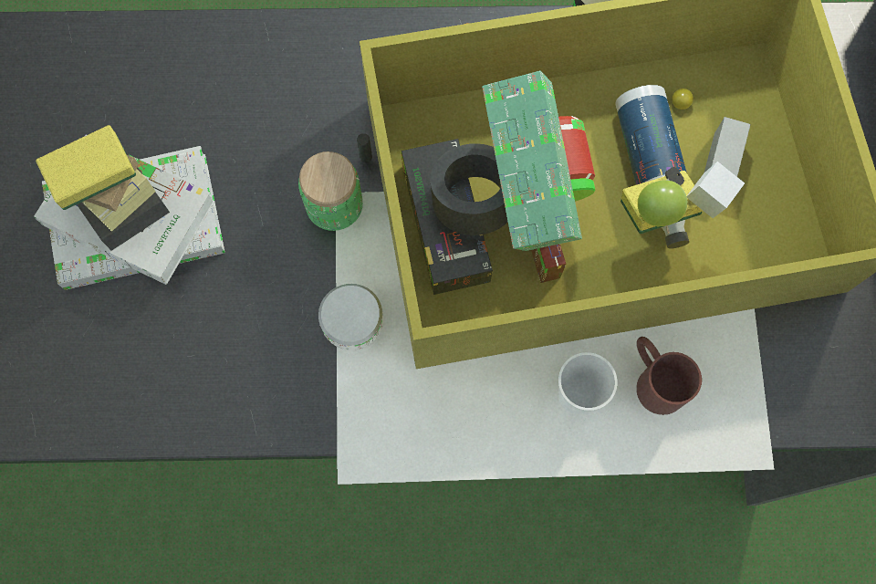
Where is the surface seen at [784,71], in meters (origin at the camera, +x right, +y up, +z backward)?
(0.491, 0.312, -1.459)

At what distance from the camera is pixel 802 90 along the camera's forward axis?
4.629ft

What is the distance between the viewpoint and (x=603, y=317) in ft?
4.201

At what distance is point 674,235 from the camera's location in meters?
1.375

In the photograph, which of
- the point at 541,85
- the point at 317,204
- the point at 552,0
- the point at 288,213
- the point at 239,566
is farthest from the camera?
the point at 552,0

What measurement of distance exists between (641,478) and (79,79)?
1400mm

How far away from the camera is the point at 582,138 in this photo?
131.1cm

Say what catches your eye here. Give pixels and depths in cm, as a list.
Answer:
- block (715,190): 128.7 cm
- box (531,161): 122.8 cm

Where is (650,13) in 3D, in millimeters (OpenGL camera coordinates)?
(281, 369, -1363)

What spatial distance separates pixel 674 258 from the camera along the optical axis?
1.417 m

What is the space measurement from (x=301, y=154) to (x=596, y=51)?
0.439m

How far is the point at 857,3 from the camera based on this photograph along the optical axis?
1.532 metres

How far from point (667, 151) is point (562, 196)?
24.6 cm

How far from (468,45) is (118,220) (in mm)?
507

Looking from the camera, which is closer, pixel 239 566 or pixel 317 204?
pixel 317 204

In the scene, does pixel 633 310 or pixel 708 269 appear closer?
pixel 633 310

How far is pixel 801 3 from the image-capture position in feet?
4.487

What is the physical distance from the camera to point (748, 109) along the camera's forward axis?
4.855ft
